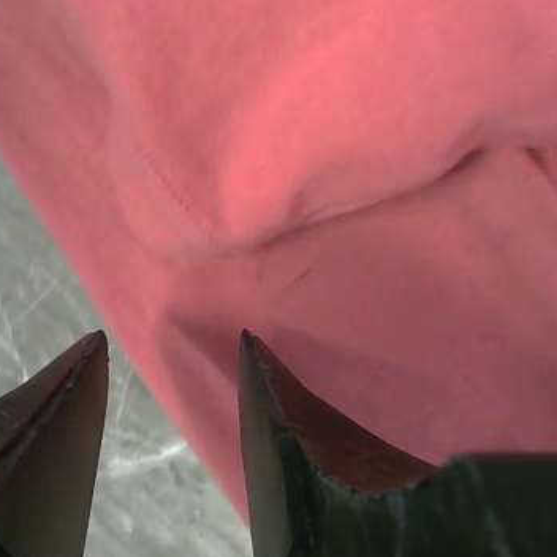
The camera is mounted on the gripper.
To get my fingers lined up with the cloth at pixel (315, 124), which way and how far do I move sideways (cm)? No need to be exact. Don't use digits. Answer: right: three centimetres
How far from the camera would you say the cloth is (cm)? No need to be exact. Don't use digits. Answer: eleven centimetres
